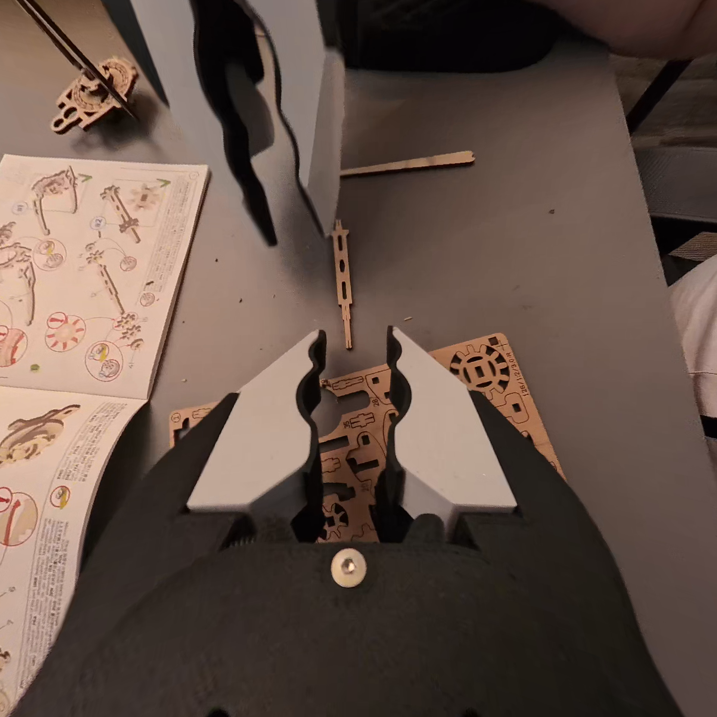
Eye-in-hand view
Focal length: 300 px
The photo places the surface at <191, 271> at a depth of 180 millimetres.
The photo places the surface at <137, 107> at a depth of 213 millimetres.
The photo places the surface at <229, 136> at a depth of 127 millimetres.
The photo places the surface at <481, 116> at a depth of 203 millimetres.
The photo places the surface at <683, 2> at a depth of 191 millimetres.
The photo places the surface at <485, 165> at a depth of 193 millimetres.
